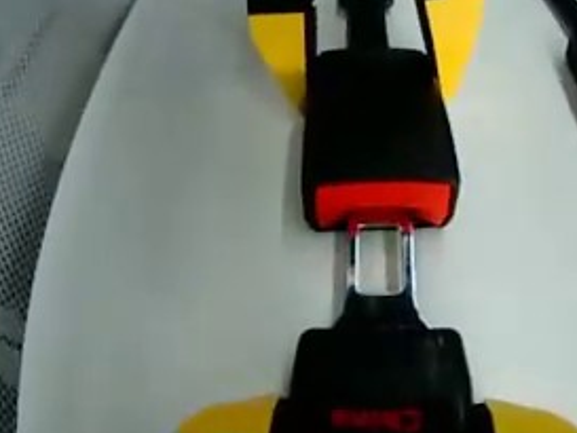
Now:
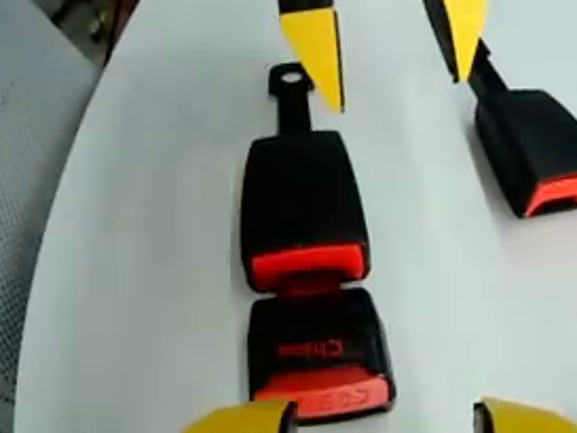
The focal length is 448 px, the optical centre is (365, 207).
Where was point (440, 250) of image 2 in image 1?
[534, 194]
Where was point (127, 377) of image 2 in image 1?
[154, 331]
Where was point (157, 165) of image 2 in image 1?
[201, 85]
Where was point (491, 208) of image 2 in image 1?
out of view
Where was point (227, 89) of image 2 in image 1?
hidden
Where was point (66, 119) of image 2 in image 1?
[98, 40]
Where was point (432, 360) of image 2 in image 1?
[525, 323]
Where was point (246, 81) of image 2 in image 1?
out of view
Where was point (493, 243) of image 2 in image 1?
out of view
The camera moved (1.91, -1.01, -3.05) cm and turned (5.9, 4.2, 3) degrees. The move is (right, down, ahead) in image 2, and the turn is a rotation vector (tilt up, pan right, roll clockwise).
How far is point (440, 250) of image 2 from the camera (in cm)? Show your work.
Same point in image 1: (534, 194)
Lens distortion: too large to triangulate
Depth ≈ 19.9 cm
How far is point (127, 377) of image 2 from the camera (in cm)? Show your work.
Same point in image 1: (154, 331)
Lens distortion: too large to triangulate
Depth ≈ 15.8 cm
